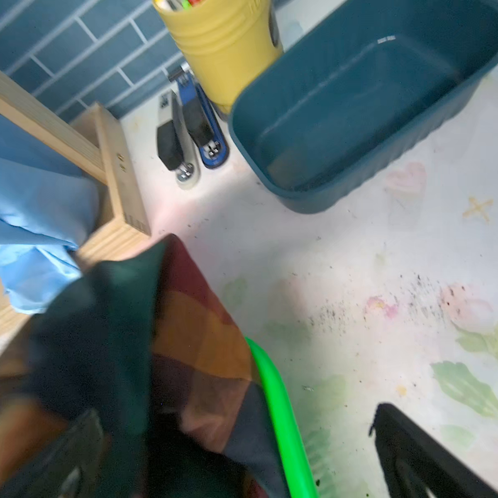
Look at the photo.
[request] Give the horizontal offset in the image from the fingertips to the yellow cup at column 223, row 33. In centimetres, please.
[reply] 1cm left, roughly.
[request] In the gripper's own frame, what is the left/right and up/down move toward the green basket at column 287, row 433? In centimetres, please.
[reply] It's 4cm right and 9cm down.
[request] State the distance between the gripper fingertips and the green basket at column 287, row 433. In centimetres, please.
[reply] The green basket at column 287, row 433 is 11cm away.
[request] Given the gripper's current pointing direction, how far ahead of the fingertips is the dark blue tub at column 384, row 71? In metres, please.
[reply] It's 0.33m.
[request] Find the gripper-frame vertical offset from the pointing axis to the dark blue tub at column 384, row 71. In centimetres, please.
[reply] Shift 13cm up.
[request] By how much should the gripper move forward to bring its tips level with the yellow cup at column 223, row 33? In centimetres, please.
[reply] Around 28cm forward.
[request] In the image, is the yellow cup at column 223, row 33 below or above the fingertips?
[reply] The yellow cup at column 223, row 33 appears above the fingertips in the image.
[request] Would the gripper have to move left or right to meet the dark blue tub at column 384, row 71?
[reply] For the dark blue tub at column 384, row 71, it's right.
